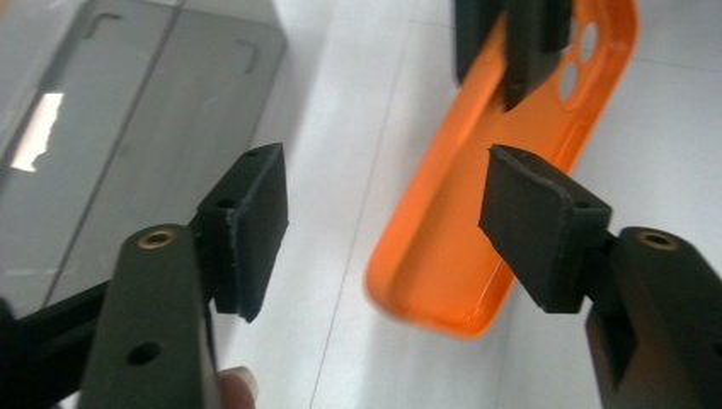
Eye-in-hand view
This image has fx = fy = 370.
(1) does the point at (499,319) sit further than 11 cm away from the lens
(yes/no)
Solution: yes
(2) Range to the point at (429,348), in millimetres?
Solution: Looking through the camera, the point at (429,348) is about 197 mm away.
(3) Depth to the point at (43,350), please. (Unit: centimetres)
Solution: The camera sees the point at (43,350) at a depth of 6.5 cm.
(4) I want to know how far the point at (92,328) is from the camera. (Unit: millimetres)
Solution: The estimated depth of the point at (92,328) from the camera is 69 mm.
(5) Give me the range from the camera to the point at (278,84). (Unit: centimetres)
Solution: From where the picture was taken, the point at (278,84) is about 24.3 cm away.
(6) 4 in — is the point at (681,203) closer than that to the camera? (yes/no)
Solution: no
